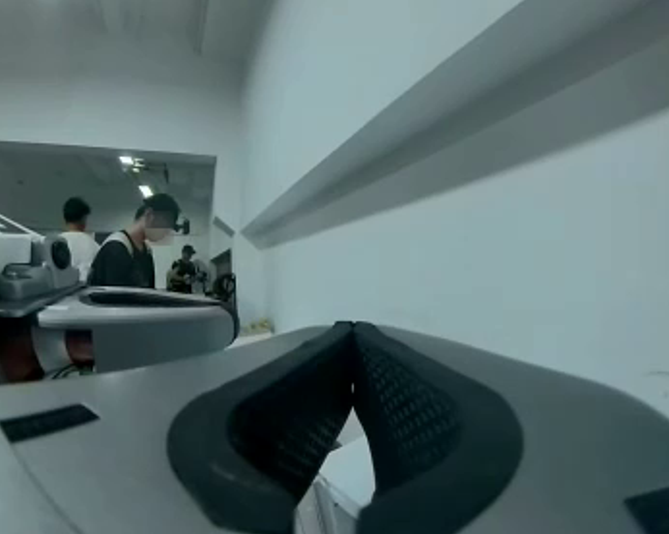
[request] In the actual world, point 521,91 is how far from point 368,206 in millimetres? Leave out the unit.
[reply] 552
[request] Depth reading at point 521,91 in millimetres? Leave out the unit.
[reply] 386
[request] Looking at this photo, what's the depth of point 368,206 in millimetres? Leave out the unit.
[reply] 879
[request] i need the depth for point 329,66
(in millimetres) Leave out the unit.
[reply] 680
